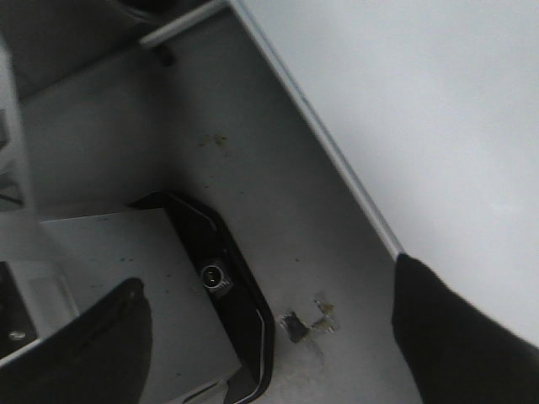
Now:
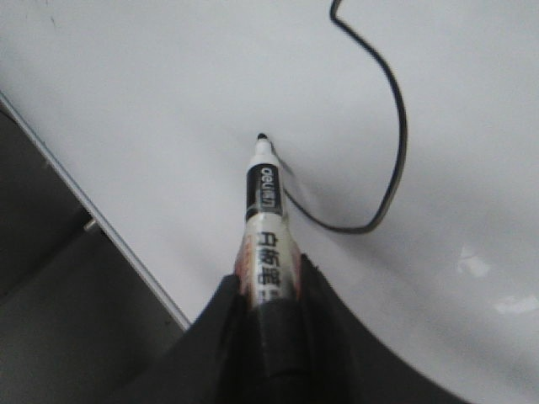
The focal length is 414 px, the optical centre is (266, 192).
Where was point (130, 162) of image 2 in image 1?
out of view
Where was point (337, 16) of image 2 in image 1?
out of view
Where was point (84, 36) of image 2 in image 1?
out of view
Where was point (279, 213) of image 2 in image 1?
out of view
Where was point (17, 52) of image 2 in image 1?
out of view
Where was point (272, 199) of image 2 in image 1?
out of view
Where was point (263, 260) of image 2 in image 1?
out of view
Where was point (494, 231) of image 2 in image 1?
out of view
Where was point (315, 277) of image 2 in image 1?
on the gripper
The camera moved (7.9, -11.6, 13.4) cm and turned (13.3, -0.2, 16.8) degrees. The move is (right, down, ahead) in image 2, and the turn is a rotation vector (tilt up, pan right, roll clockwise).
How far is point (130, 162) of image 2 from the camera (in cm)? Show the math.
In image 1: out of view, so can't triangulate
Depth by eye ≈ 30.1 cm
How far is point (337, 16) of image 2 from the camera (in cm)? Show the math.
In image 1: out of view, so can't triangulate
Depth by eye ≈ 14.4 cm
